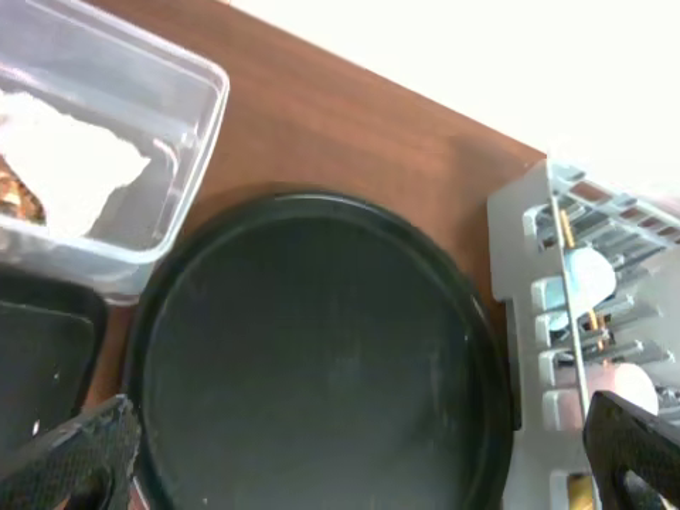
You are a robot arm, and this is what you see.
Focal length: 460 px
### Given the spot at pixel (380,155) and the spot at pixel (58,268), return the one closer to the camera.
the spot at pixel (58,268)

### Given the spot at pixel (115,446) and the spot at pixel (186,414), return the one closer to the camera.
the spot at pixel (115,446)

### Given the spot at pixel (46,200) and the spot at pixel (217,252), return the one closer to the camera.
the spot at pixel (46,200)

### The spot at pixel (412,397): more than 0.21 meters from the lens or not?
yes

